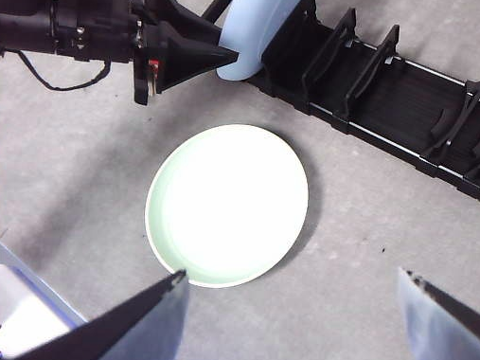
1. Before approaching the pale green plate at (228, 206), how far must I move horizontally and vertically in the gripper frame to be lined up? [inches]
To line the gripper up with the pale green plate at (228, 206) in its own frame, it should move 3.5 in to the left and 4.9 in down.
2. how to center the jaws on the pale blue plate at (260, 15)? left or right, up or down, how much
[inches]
Adjust 1.6 in to the left and 3.5 in up.
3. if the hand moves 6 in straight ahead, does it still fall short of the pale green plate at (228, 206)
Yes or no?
Yes
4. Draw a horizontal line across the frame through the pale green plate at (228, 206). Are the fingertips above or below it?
The fingertips appear below the pale green plate at (228, 206) in the frame.
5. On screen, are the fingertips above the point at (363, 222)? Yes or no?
No.
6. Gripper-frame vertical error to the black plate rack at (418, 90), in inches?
Estimate: 0.3 in up.
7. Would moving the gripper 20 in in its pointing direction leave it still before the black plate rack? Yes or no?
No
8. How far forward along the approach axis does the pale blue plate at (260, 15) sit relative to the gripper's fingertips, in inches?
Looks like 13.9 in.
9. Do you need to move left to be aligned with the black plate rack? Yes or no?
No
